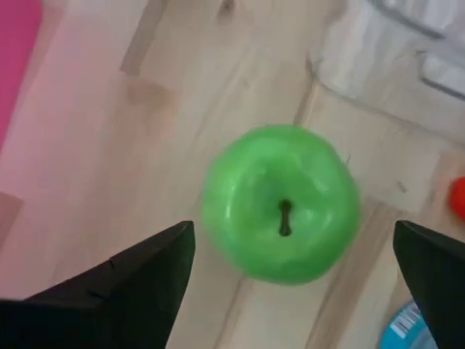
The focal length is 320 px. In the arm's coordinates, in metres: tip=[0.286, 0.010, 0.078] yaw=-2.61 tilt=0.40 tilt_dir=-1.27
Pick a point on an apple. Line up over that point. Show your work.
Apple: pixel (282, 205)
Where the gripper would land: (286, 224)
Error right in the picture ~ -0.002 m
Error up in the picture ~ 0.008 m
Picture right, in the arm's axes = (cos(yaw), sin(yaw)) = (cos(-2.61), sin(-2.61)) = (-0.862, -0.507)
Picture up, in the arm's axes = (-sin(yaw), cos(yaw)) = (0.507, -0.862)
Move = error right * picture right + error up * picture up = -0.002 * (-0.862, -0.507) + 0.008 * (0.507, -0.862) = (0.006, -0.006) m
Target = tip + move = (0.286, 0.010) + (0.006, -0.006) = (0.292, 0.004) m
Distance to move = sqrt(0.006**2 + (-0.006)**2) = 0.008 m
Already lined up (within 0.02 m)? 0.008 < 0.02, so yes
